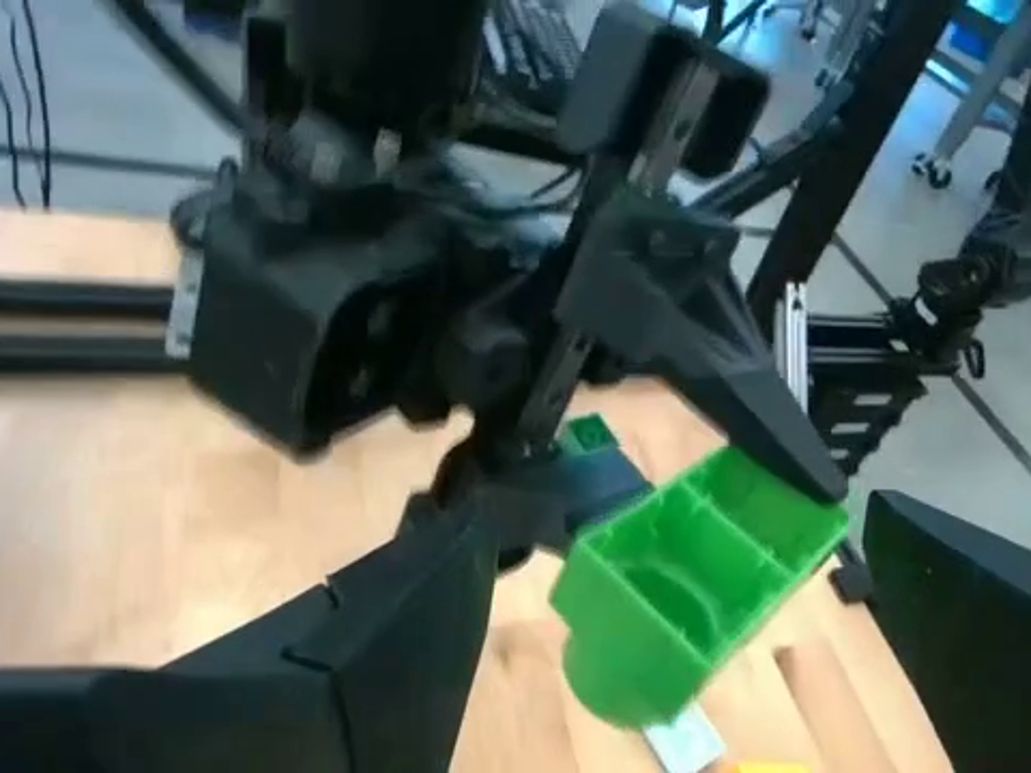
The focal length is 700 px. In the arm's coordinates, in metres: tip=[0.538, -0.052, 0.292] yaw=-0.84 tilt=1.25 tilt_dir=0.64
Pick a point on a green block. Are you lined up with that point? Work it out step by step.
Green block: at (696, 563)
Where the gripper would land if lowered straight down: (640, 589)
Error right in the image ≈ 0.014 m
Error up in the image ≈ 0.014 m
Image right, in the arm's axes = (cos(yaw), sin(yaw)) = (cos(-0.84), sin(-0.84)) = (0.667, -0.745)
Image up, in the arm's axes = (-sin(yaw), cos(yaw)) = (0.745, 0.667)
Move = error right × image right + error up × image up = 0.014 × (0.667, -0.745) + 0.014 × (0.745, 0.667) = (0.020, -0.001) m
New position = tip + move = (0.538, -0.052) + (0.020, -0.001) = (0.558, -0.053) m
Distance to move = √(0.020² + (-0.001)²) = 0.02002 m
Lined up (within 0.02 m)? 0.02002 ≥ 0.02, so no
